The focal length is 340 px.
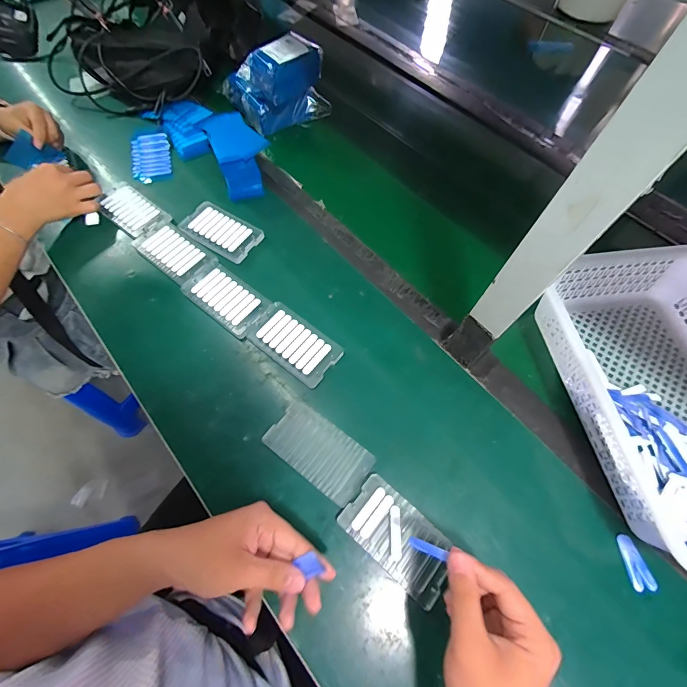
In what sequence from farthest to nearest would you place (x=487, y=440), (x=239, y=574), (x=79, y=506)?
1. (x=79, y=506)
2. (x=487, y=440)
3. (x=239, y=574)

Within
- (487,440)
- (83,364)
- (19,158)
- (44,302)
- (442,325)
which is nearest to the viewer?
(487,440)

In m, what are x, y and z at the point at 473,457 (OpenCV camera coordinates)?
(0.158, 0.139, 0.416)

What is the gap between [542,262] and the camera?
277 millimetres

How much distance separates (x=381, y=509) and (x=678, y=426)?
1.253 ft

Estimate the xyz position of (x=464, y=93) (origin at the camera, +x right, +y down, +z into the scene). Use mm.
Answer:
(264, -546, 747)

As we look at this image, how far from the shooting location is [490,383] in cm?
44.7

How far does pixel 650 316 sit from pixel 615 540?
32.4 cm

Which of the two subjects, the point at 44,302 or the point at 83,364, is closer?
the point at 44,302

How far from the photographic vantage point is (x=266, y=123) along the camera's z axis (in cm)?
63.7

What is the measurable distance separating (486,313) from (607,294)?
0.908ft

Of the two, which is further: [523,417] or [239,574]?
[523,417]

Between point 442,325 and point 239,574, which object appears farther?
point 442,325

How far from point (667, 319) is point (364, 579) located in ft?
1.807

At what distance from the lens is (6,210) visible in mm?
478

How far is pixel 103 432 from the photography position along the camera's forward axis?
1.284 m

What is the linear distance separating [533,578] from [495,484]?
0.315 ft

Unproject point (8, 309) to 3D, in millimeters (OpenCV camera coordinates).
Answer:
(-613, -62, 626)

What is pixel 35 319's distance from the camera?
67.7cm

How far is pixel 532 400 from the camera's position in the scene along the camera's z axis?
44.0 centimetres

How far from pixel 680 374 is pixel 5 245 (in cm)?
93.2

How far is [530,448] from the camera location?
417 millimetres

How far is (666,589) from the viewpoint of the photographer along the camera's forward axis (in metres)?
0.356
